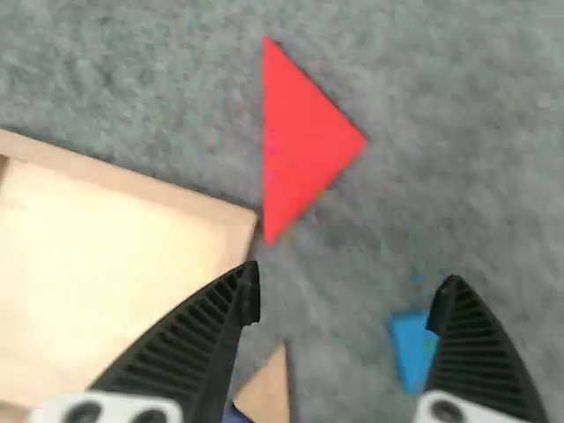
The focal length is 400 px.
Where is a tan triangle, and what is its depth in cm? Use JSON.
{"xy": [270, 388], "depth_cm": 18.7}
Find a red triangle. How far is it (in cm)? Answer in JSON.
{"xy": [300, 149], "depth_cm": 19.3}
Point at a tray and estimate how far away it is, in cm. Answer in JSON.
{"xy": [132, 183], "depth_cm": 17.4}
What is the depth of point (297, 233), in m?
0.192
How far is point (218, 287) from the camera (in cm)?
11.1
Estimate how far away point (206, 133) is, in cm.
18.9
